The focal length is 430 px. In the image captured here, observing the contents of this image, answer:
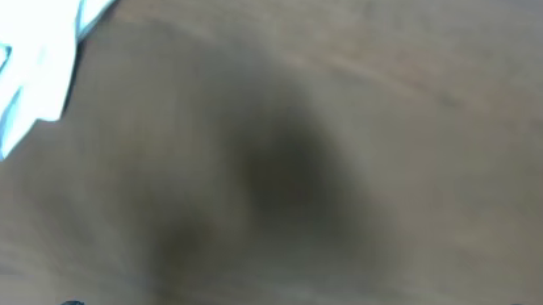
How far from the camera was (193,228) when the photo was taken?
0.257 m

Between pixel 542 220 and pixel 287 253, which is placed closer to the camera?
pixel 287 253

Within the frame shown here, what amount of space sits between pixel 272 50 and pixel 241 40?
0.080ft

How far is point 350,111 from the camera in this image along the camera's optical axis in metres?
0.310

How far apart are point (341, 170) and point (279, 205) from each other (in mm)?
51

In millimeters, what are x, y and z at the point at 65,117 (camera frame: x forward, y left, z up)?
(274, 129, 22)

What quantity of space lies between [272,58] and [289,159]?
0.081 meters

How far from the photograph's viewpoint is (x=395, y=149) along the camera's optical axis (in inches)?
11.89

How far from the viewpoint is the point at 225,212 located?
26.4 centimetres

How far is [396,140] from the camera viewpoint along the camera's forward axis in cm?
30.5

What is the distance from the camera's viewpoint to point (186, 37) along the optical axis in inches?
12.35

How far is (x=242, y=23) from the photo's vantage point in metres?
0.327

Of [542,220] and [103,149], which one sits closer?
[103,149]

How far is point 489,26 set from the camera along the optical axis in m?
0.368

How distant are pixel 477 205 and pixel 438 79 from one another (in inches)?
4.12

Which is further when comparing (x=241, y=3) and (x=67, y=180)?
(x=241, y=3)

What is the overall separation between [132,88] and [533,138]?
30.1 cm

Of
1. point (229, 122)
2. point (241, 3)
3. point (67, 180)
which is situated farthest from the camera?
point (241, 3)

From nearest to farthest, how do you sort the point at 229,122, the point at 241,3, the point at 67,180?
the point at 67,180
the point at 229,122
the point at 241,3

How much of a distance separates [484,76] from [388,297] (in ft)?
0.662

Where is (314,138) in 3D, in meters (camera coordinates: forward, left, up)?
(0.296, -0.030, 0.009)

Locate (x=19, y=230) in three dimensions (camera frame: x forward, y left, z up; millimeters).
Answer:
(242, 141, -44)

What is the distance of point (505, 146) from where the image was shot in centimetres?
31.9
